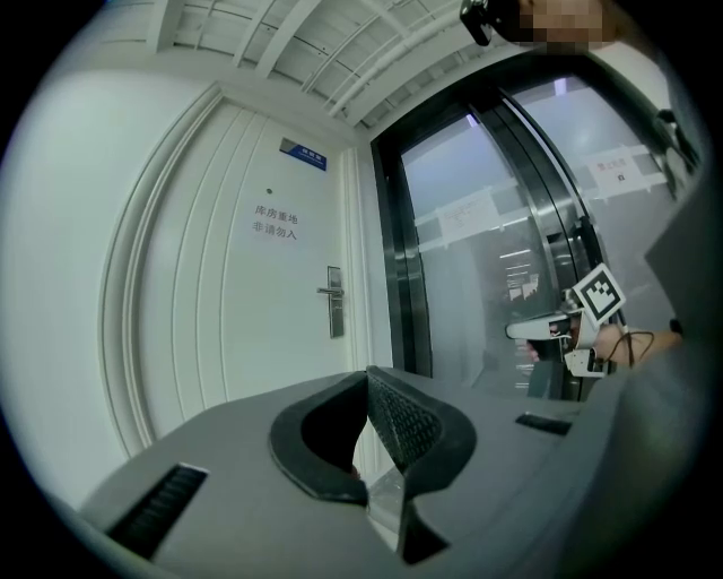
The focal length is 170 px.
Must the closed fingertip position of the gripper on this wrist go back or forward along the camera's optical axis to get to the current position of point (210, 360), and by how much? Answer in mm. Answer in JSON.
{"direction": "forward", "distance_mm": 300}

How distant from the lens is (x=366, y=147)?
121.3 cm

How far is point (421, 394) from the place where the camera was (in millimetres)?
73

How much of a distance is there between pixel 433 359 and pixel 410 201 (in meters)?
1.045

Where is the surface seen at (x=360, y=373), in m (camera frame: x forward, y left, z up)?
(0.101, 0.002, -0.054)

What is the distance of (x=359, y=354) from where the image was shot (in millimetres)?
786

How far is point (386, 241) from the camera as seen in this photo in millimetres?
1082

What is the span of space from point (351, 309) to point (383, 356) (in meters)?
0.343

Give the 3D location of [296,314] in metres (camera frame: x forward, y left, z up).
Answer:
(0.655, 0.269, -0.109)

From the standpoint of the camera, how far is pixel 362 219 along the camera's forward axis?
0.952 metres

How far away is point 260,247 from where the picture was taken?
59.2cm

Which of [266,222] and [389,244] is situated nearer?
[266,222]

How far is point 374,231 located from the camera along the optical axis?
104.9cm

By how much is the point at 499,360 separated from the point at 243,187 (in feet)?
4.645

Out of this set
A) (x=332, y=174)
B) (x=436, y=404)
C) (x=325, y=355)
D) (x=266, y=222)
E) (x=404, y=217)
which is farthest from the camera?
(x=404, y=217)

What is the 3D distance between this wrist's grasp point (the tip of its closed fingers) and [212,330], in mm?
596

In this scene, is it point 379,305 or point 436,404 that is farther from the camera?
point 379,305

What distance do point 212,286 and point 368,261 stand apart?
745 millimetres

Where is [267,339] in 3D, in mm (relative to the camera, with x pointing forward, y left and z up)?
(556, 349, -189)

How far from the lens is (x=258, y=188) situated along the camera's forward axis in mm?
604

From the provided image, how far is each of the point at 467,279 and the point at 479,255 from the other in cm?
14.8

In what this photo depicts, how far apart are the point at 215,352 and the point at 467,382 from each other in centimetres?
114.0

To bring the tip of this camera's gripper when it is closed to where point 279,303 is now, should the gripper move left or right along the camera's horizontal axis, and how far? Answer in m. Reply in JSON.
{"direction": "left", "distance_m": 0.330}

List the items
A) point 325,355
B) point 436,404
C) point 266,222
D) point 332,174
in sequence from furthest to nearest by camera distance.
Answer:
1. point 332,174
2. point 325,355
3. point 266,222
4. point 436,404

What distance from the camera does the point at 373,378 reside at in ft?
0.313

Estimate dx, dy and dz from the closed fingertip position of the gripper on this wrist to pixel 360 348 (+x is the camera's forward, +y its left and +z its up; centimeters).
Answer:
(68.5, 2.0, -24.2)
